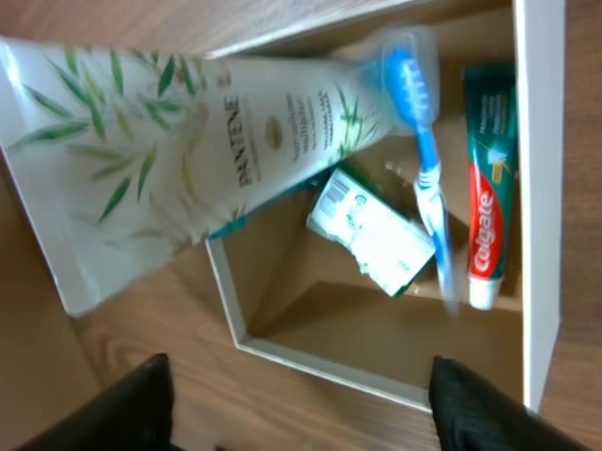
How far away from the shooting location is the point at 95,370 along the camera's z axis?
2.739 feet

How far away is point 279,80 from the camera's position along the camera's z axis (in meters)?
0.157

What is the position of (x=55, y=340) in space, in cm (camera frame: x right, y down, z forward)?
(-47.4, 22.2, 79.6)

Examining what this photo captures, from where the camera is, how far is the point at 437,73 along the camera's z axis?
0.769ft

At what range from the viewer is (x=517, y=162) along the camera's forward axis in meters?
0.218

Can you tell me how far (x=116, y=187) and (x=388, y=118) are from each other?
0.507 feet

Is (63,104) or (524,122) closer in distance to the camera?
(63,104)

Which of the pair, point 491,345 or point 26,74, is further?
point 491,345

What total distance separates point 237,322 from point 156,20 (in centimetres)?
27.8

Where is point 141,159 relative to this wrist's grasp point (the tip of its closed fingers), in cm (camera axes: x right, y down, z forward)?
(-5.1, -5.4, 2.9)

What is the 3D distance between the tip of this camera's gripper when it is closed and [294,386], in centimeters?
37.3

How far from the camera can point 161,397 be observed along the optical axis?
86 millimetres

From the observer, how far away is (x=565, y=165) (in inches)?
8.44

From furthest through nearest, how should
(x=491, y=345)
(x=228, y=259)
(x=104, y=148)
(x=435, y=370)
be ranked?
1. (x=228, y=259)
2. (x=491, y=345)
3. (x=104, y=148)
4. (x=435, y=370)

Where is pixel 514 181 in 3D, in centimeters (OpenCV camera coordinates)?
(12.0, -2.5, 22.4)

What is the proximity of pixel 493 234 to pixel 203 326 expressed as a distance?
38.1cm

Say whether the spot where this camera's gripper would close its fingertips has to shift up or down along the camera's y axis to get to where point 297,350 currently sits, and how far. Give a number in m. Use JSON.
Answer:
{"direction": "down", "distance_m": 0.047}

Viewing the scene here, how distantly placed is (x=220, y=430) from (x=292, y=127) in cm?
55.5

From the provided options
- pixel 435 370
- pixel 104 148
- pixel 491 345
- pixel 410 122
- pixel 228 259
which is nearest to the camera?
pixel 435 370

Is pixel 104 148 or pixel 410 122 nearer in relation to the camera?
pixel 104 148

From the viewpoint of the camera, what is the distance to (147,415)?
79 millimetres

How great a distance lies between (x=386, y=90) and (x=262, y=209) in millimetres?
123

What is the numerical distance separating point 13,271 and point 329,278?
2.209ft

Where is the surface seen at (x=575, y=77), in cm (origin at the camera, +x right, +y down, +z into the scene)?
(13.7, -7.4, 19.8)

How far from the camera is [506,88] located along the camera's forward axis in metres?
0.211

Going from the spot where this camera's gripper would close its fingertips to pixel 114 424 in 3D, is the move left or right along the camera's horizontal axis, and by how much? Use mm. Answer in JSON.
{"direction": "left", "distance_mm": 33}

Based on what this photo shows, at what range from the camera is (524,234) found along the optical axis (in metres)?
0.139
